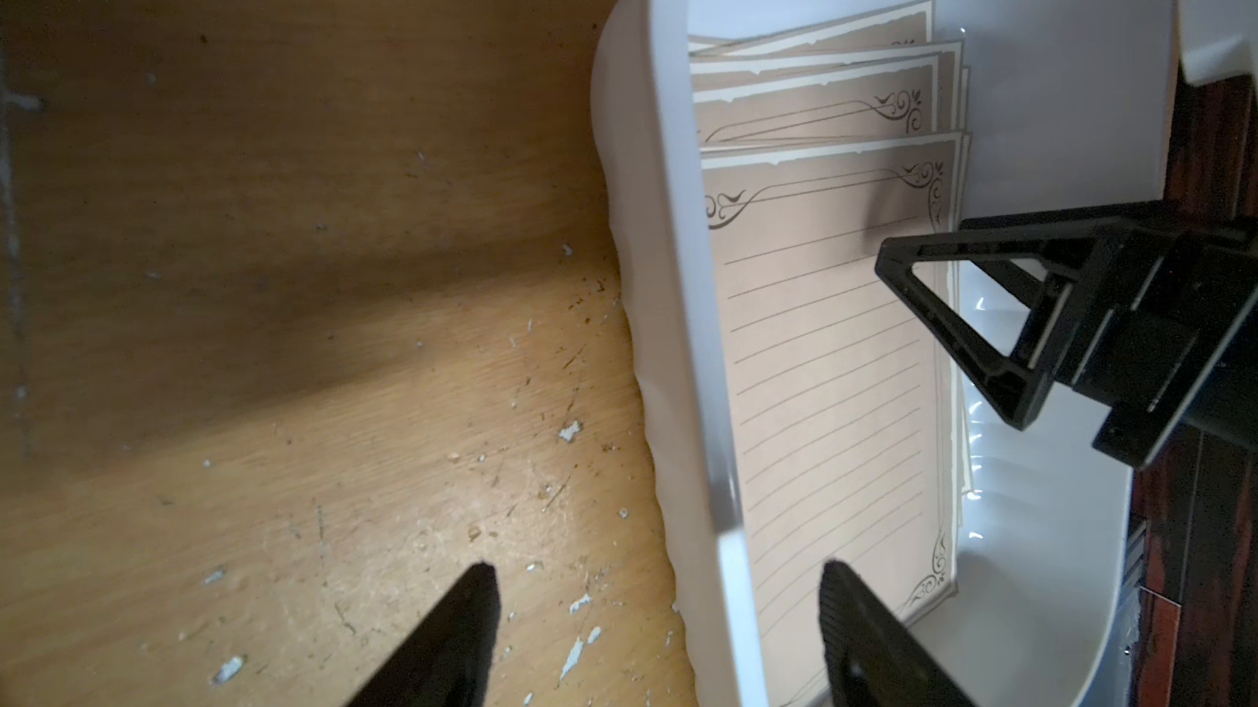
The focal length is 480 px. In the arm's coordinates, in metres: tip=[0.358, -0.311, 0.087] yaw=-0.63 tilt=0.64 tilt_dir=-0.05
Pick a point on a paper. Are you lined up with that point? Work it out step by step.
Paper: at (836, 367)
Where the gripper would land, going straight down: (534, 457)
Offset right in the picture ~ 0.136 m
Offset up in the picture ~ 0.012 m
Picture right, in the arm's axes = (cos(yaw), sin(yaw)) = (cos(-0.63), sin(-0.63)) = (0.808, -0.589)
Picture up, in the arm's axes = (-sin(yaw), cos(yaw)) = (0.589, 0.808)
Move = offset right * picture right + offset up * picture up = 0.136 * (0.808, -0.589) + 0.012 * (0.589, 0.808) = (0.117, -0.070) m
Target = tip + move = (0.358, -0.311) + (0.117, -0.070) = (0.475, -0.381) m
Length of the move = sqrt(0.117**2 + (-0.070)**2) = 0.136 m
Lined up (within 0.02 m)? 0.136 >= 0.02, so no
